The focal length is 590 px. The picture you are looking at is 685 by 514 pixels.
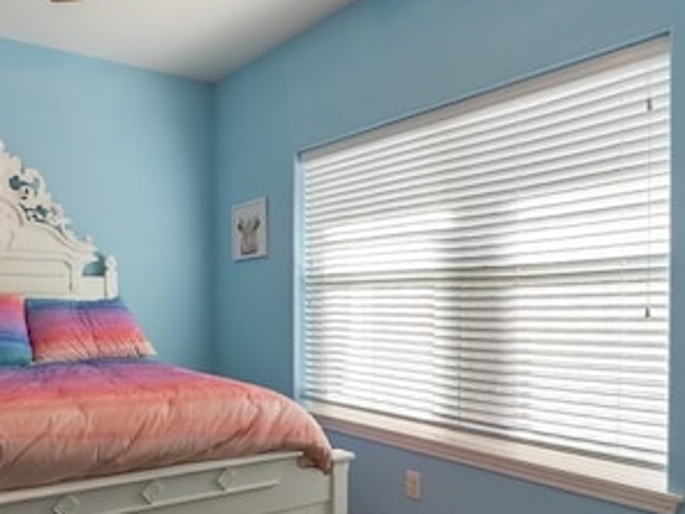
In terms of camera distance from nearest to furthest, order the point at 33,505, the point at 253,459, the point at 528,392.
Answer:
1. the point at 33,505
2. the point at 253,459
3. the point at 528,392

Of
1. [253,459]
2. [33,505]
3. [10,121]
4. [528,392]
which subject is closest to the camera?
[33,505]

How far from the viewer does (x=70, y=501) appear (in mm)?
1367

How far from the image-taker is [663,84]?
2280 millimetres

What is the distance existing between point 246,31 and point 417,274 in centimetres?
167

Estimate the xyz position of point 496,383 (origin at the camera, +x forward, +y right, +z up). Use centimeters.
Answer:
(261, 59, -52)

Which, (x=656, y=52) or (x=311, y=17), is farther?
(x=311, y=17)

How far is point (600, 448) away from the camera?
7.62 ft

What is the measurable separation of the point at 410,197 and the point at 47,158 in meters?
2.08

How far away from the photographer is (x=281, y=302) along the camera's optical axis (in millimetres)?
3544

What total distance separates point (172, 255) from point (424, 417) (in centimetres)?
194

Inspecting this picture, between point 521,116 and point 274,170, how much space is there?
1500mm

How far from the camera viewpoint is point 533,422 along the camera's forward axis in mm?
2502

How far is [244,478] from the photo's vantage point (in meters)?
1.76

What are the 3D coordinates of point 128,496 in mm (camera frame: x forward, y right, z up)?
(1495, -584, -659)

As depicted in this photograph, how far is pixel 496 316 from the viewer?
262 cm

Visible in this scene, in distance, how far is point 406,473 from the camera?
109 inches

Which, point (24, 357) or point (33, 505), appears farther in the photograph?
point (24, 357)

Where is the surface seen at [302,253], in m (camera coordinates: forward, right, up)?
(3.50, -0.26, 0.01)

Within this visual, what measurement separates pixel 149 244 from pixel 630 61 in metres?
2.63

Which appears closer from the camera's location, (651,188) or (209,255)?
(651,188)

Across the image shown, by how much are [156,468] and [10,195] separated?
2.21 m

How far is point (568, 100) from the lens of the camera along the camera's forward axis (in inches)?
98.3
